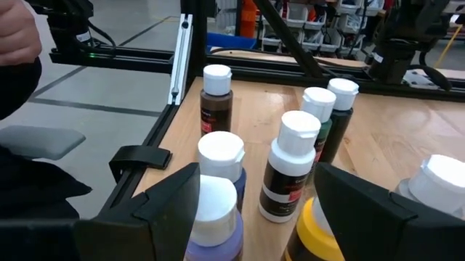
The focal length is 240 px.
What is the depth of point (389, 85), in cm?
41.8
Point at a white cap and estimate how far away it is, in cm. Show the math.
Position in the image: (220, 146)
Opposite edges: (198, 152), (242, 159)
Span in the image = √((242 - 198)² + (159 - 152)²) = 45 px
Real span ≈ 2.5 cm
Distance from the camera = focal length · real span / span in the image = 240 · 2.5 / 45 = 13.3 cm
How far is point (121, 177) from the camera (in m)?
0.237
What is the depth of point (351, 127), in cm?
33.7
